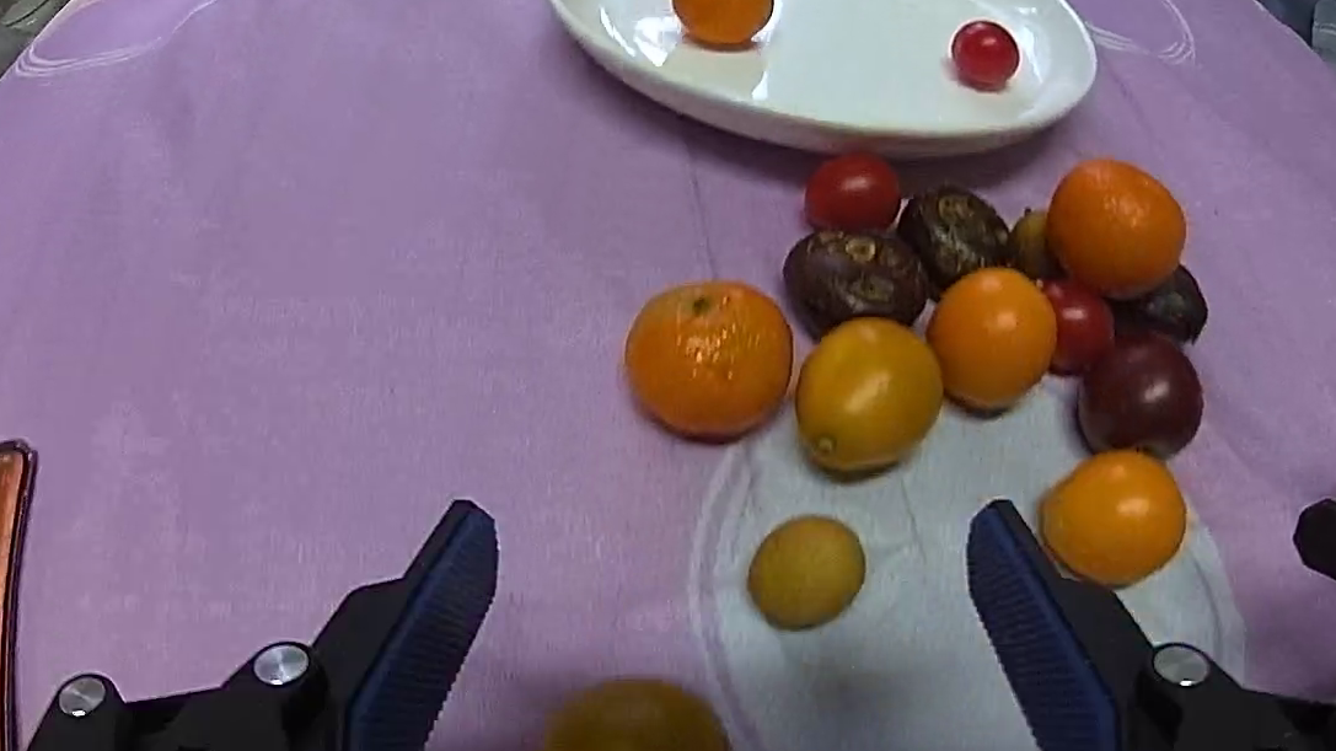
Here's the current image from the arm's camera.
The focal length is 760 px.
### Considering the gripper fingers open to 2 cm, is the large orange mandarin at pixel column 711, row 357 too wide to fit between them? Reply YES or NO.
YES

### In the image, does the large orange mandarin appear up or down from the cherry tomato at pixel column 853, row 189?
down

